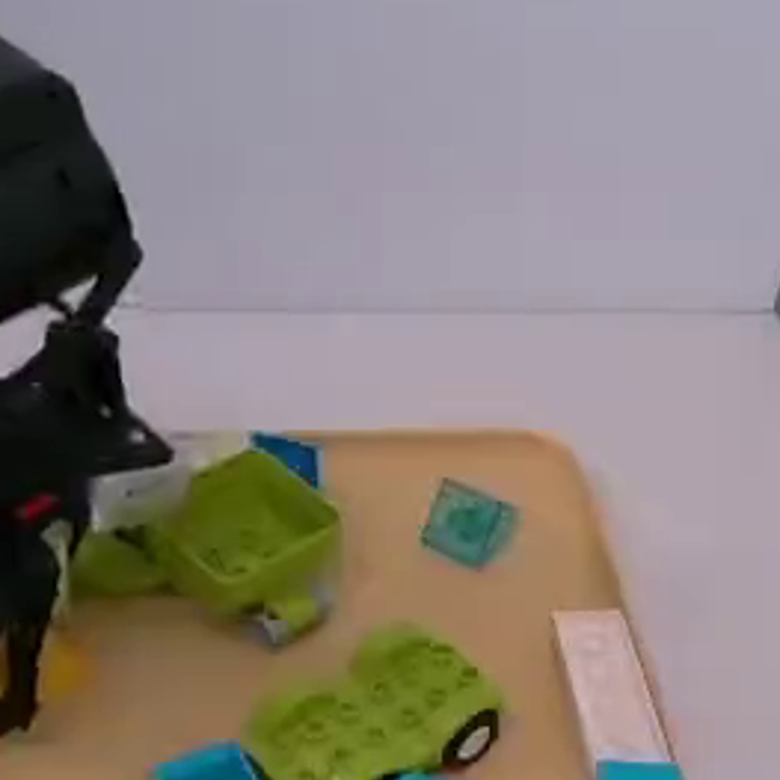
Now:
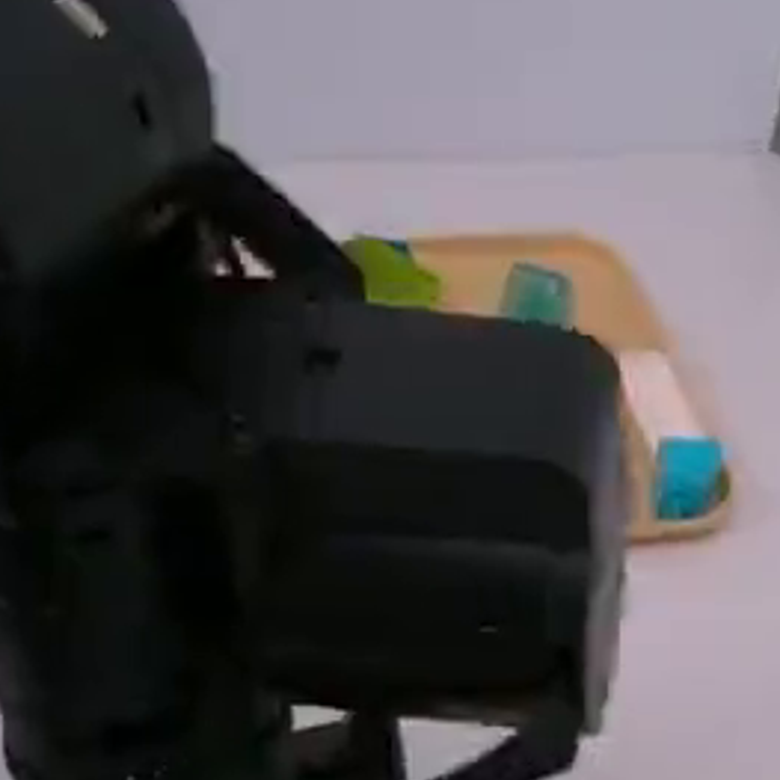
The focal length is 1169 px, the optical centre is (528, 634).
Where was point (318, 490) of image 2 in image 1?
moved
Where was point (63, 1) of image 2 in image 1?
moved
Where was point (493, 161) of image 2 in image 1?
[446, 321]
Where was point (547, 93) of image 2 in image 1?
[511, 247]
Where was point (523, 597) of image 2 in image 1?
moved
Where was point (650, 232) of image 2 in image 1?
[622, 425]
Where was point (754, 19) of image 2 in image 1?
[759, 174]
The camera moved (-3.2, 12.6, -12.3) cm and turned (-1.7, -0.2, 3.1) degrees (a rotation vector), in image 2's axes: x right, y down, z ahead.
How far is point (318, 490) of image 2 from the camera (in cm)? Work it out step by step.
In image 1: it moved, so can't triangulate
Depth by eye: about 17.8 cm
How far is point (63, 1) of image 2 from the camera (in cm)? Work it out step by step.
In image 1: it moved, so can't triangulate
Depth by eye: about 16.0 cm
